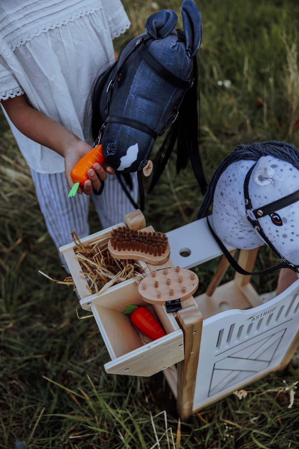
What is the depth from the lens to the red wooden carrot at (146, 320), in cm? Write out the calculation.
Edge pixels: (129, 304), (158, 338)
True size parallel to the image plane: about 10.6 cm
Size in the image = sqrt((158 - 129)^2 + (338 - 304)^2) = 45 px
Focal length: about 340 px
Distance = focal length * true size / size in the image = 340 * 10.6 / 45 = 80.1 cm
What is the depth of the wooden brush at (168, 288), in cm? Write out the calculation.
Edge pixels: (138, 292), (198, 279)
True size parallel to the image plane: about 12.8 cm
Size in the image = sqrt((198 - 138)^2 + (292 - 279)^2) = 61 px
Distance = focal length * true size / size in the image = 340 * 12.8 / 61 = 71.3 cm
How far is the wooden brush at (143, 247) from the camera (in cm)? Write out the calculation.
Edge pixels: (109, 240), (170, 250)
True size parallel to the image plane: about 14.0 cm
Size in the image = sqrt((170 - 109)^2 + (250 - 240)^2) = 62 px
Distance = focal length * true size / size in the image = 340 * 14.0 / 62 = 76.8 cm
